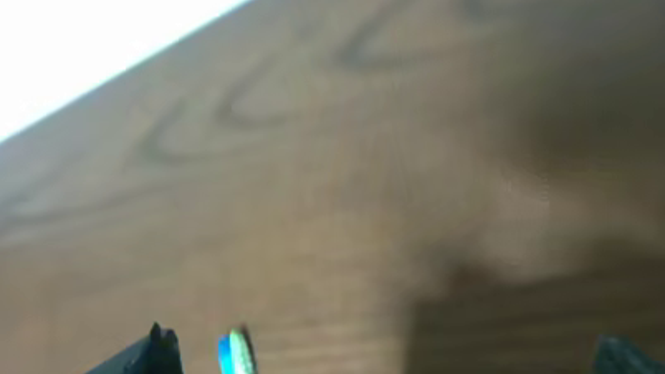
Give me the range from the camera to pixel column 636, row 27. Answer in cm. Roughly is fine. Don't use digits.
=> Twenty-eight centimetres
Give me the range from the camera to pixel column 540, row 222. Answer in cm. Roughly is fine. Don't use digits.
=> Twenty-eight centimetres
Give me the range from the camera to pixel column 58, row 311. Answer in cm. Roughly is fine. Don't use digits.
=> Forty-seven centimetres
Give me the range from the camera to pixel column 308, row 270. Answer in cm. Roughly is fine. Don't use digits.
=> Thirty-five centimetres
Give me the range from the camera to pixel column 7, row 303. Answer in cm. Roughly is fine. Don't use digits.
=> Fifty-one centimetres
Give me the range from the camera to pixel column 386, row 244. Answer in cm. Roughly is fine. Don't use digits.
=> Thirty-two centimetres
